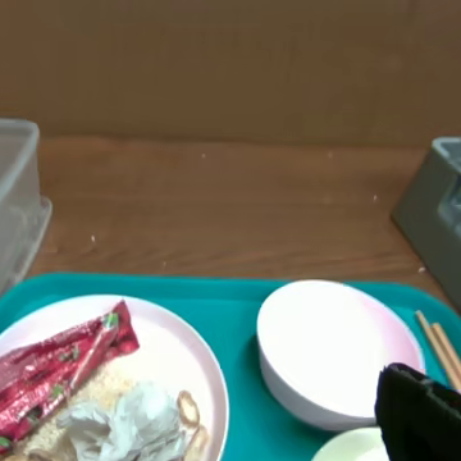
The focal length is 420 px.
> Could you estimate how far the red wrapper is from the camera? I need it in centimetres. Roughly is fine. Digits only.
28
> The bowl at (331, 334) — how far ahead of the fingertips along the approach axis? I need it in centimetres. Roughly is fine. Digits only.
21
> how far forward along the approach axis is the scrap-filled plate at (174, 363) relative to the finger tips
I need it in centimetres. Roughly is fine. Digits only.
18
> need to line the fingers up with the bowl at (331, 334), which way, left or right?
right
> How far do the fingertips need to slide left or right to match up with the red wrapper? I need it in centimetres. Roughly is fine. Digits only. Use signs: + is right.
-10
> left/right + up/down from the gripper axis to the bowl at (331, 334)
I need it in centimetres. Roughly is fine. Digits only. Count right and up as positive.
[13, -16]
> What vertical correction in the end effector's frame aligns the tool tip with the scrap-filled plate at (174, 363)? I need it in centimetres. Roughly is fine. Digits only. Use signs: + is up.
-16
